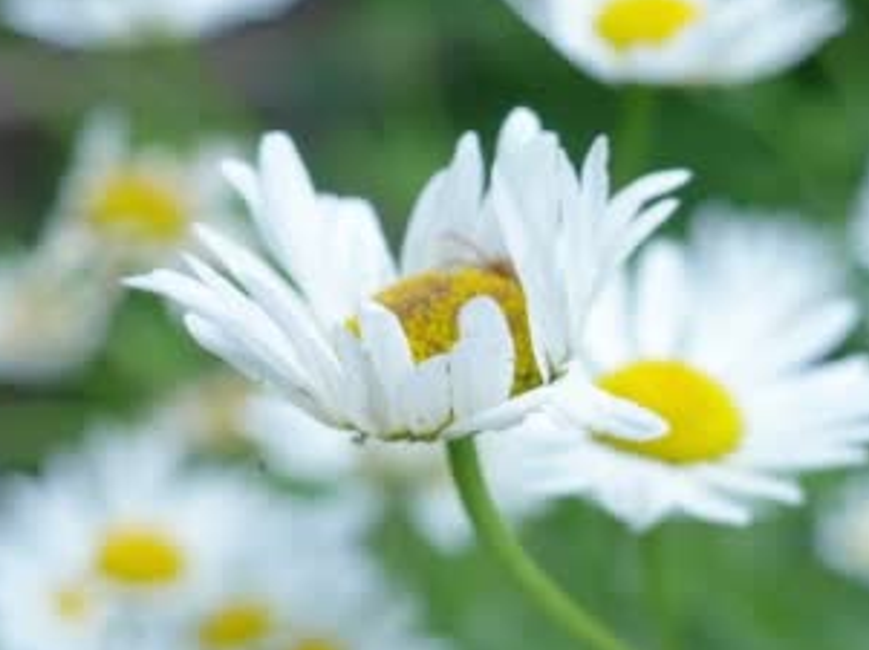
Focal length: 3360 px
**Question:** What is the distance between the camera and the yellow disc floret near (x=443, y=313)? Tell me briefly.
**Answer:** Roughly 12.7 inches.

**Question:** what depth is the spot at pixel (x=783, y=645) at
Tell me briefly.
**Answer:** It's about 22.5 inches away.

**Question:** Of the two, the spot at pixel (x=558, y=244) and the spot at pixel (x=408, y=466), which one is farther back? Tell me briefly.
**Answer:** The spot at pixel (x=408, y=466), by depth.

**Question:** Can you estimate how far the yellow disc floret near (x=443, y=313) is from the spot at pixel (x=558, y=244)? Tell me briefly.
**Answer:** About 0.9 inches apart.

**Question:** Along the viewing direction, how far away is the spot at pixel (x=125, y=495)? Tell me briefly.
**Answer:** Close to 22.1 inches.

